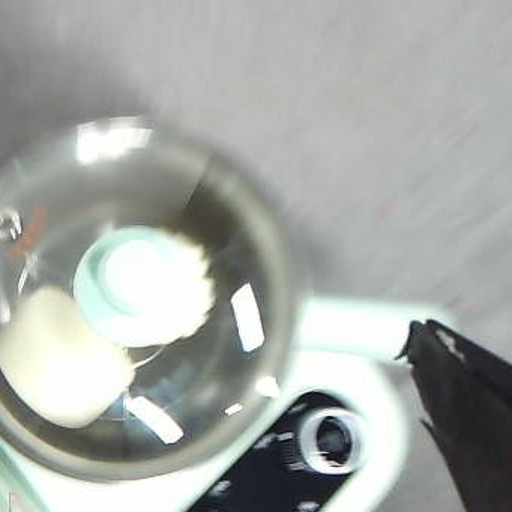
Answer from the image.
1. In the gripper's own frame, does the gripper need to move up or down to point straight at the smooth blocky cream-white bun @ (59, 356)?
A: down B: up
A
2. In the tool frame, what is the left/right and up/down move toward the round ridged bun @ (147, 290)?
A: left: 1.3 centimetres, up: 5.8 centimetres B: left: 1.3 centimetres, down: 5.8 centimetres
B
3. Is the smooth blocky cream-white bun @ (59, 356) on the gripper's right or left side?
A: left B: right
A
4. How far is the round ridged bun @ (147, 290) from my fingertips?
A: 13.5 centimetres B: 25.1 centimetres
A
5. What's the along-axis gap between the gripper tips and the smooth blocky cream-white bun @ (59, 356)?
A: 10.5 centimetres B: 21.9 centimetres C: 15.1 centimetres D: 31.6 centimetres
C
